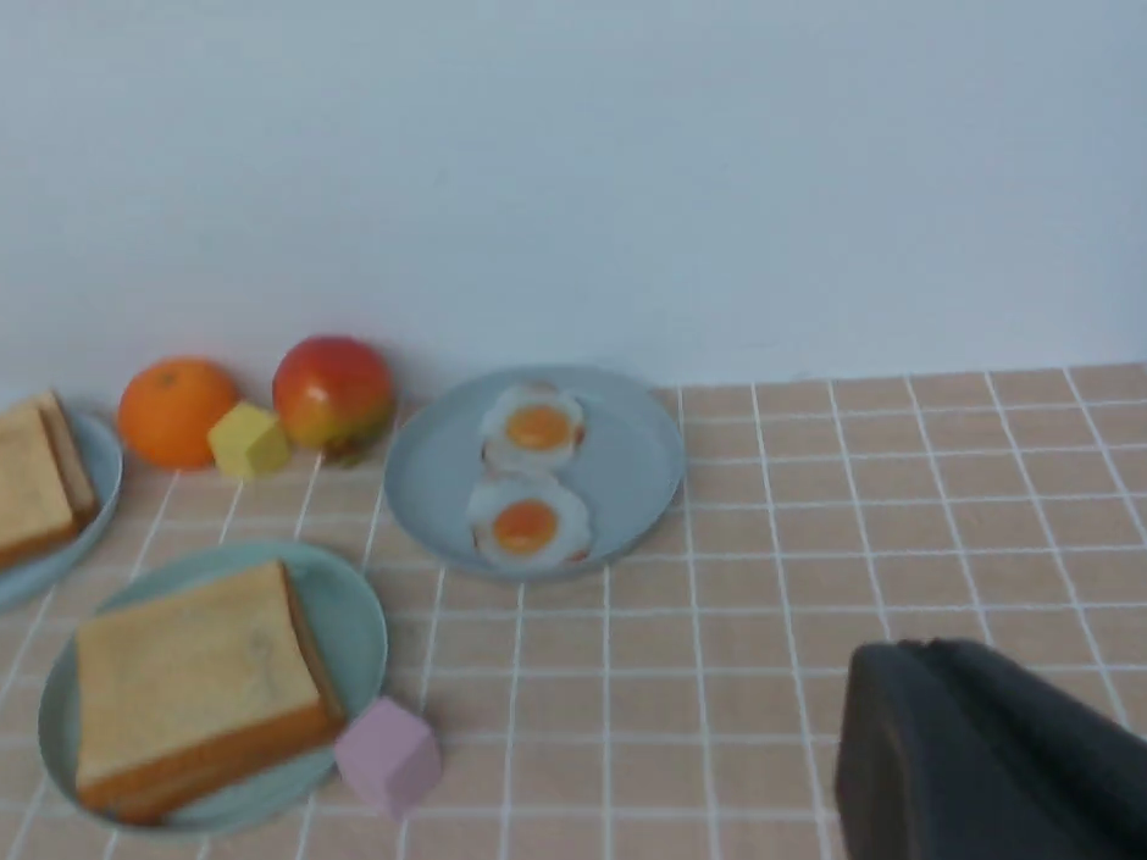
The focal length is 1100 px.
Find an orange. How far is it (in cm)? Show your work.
Position in the image: (178, 398)
Edge pixels: (153, 463), (196, 359)
Apparent size = sqrt((196 - 153)^2 + (463 - 359)^2) = 113 px
True size: about 7.5 cm
Depth = focal length * true size / apparent size = 1100 * 7.5 / 113 = 73.0 cm
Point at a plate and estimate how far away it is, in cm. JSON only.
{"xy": [336, 593], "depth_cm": 63.7}
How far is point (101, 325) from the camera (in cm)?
76.3
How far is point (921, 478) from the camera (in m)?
0.65
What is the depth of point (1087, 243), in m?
0.65
